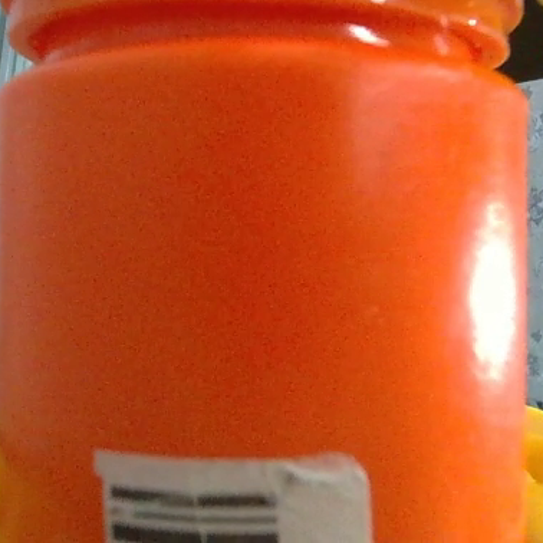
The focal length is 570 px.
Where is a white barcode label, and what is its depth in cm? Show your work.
Position in the image: (315, 499)
Endpoints: (105, 497), (368, 497)
Size in pixels = 368 - 105 = 263 px
True size ≈ 2.3 cm
Distance from the camera = focal length · true size / size in pixels = 570 · 2.3 / 263 = 5.0 cm
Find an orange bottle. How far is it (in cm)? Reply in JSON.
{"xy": [260, 194], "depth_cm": 4.7}
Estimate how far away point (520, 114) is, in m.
0.056
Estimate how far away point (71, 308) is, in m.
0.050
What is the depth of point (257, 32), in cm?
5.0
